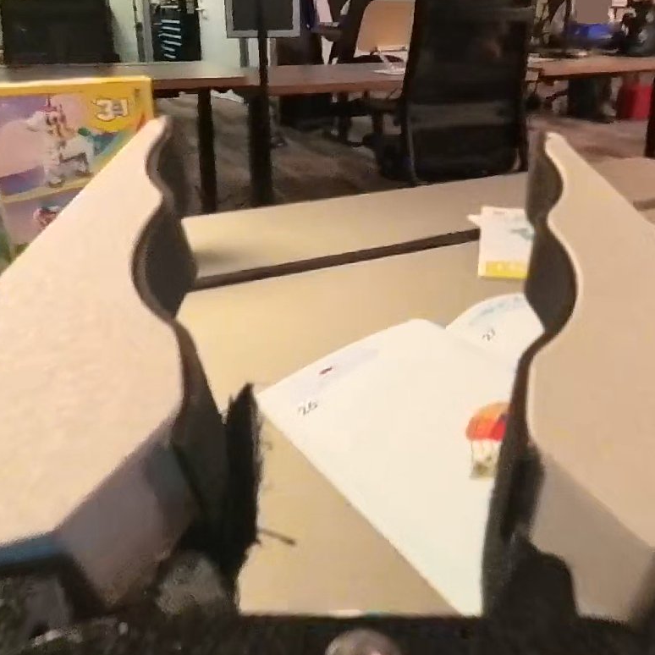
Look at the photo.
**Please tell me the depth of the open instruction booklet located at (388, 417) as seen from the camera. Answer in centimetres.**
~32.8 centimetres

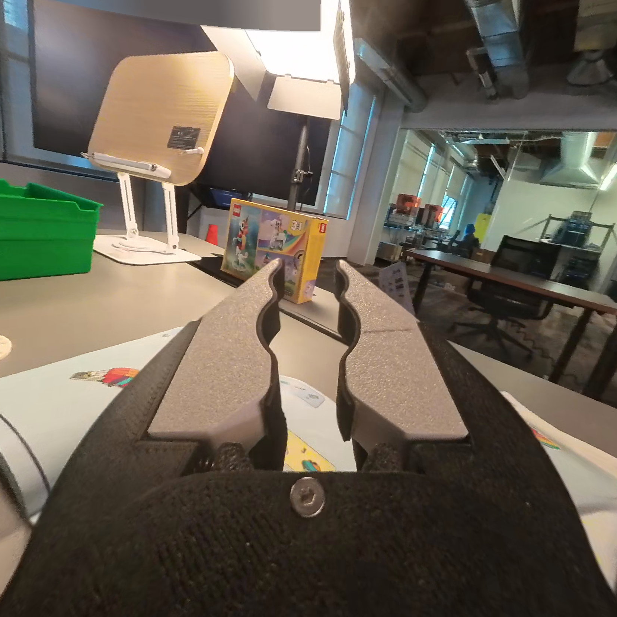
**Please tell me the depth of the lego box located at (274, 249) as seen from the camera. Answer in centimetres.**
~50.2 centimetres

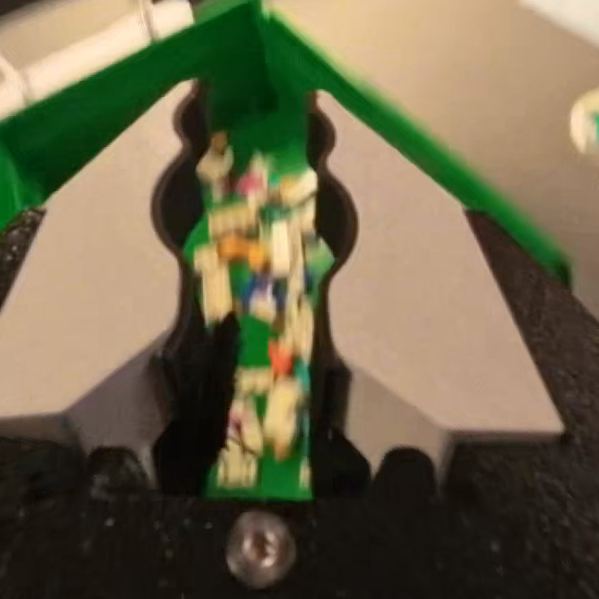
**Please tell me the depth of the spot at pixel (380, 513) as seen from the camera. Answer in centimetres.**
~6.0 centimetres

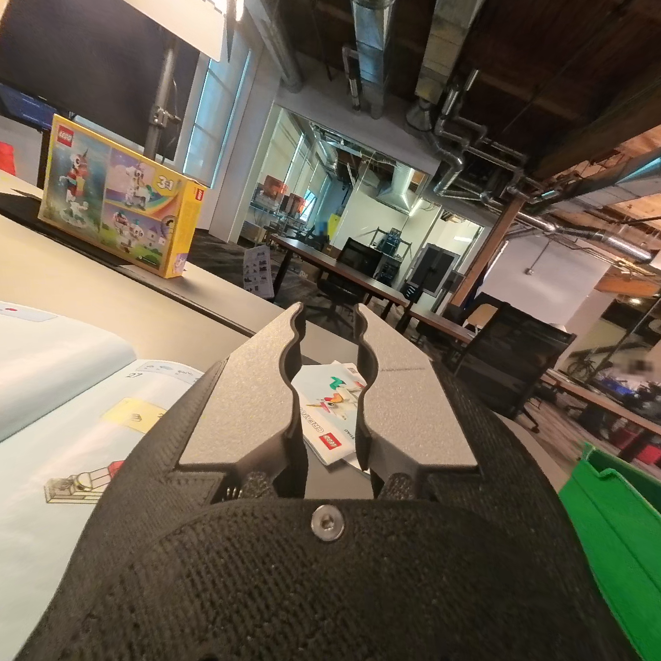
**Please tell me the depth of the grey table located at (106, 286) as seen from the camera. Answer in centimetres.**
~31.6 centimetres

